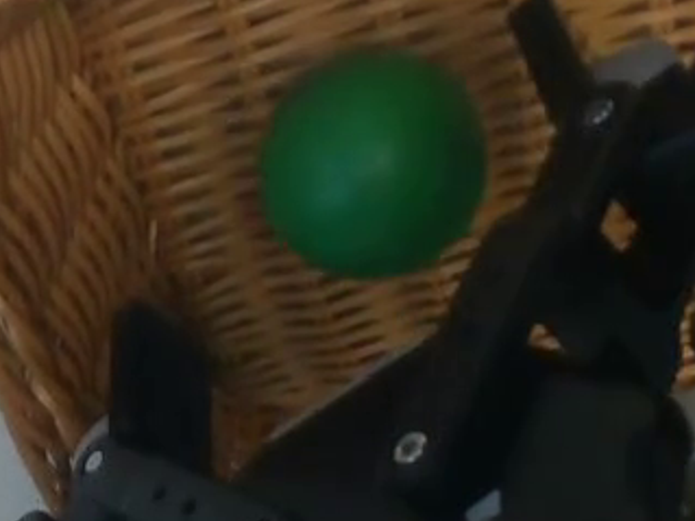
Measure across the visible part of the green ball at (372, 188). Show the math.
True size ≈ 4.3 cm
Edges: (372, 46), (372, 277)
Size in pixels = 277 - 46 = 231 px
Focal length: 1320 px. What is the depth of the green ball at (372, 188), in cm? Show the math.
Distance = focal length × true size / size in pixels = 1320 × 4.3 / 231 = 24.6 cm
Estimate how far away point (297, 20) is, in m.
0.26
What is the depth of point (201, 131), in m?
0.28
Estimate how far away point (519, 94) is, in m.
0.28
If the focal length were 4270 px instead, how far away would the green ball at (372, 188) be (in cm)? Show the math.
Distance = focal length × true size / size in pixels = 4270 × 4.3 / 231 = 79.5 cm
